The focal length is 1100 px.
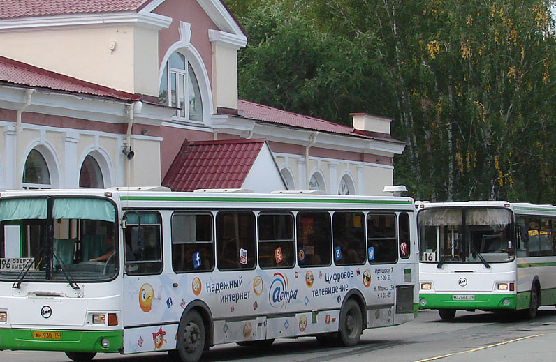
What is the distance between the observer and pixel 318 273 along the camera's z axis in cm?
1835

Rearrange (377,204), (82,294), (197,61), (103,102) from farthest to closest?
(197,61) → (103,102) → (377,204) → (82,294)

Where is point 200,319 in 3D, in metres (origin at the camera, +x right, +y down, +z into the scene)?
(-1.13, 2.02, 16.01)

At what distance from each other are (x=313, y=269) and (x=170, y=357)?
3.42m

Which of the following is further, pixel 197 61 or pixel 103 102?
pixel 197 61

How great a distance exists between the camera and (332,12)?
63.8 m

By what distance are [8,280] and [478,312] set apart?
56.8 feet

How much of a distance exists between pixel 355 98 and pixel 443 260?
107ft

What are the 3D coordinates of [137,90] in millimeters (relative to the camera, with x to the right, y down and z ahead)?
(-3619, -2346, 28380)

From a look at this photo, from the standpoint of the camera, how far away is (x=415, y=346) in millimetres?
19043

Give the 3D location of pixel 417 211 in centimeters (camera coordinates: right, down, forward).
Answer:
(315, 70, 2482)

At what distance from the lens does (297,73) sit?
2278 inches

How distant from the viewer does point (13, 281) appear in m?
15.1

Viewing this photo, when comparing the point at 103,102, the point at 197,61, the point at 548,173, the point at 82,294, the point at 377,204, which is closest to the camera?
the point at 82,294

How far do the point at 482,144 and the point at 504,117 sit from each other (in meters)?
2.07

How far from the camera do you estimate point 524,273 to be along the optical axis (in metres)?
24.4

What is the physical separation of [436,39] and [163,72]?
91.8 feet

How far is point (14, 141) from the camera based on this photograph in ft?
79.7

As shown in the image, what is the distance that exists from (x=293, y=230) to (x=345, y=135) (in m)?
21.6

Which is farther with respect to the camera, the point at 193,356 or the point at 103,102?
the point at 103,102

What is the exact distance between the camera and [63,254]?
14.9 metres

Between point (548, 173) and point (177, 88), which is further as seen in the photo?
point (548, 173)

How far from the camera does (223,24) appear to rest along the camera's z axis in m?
32.3
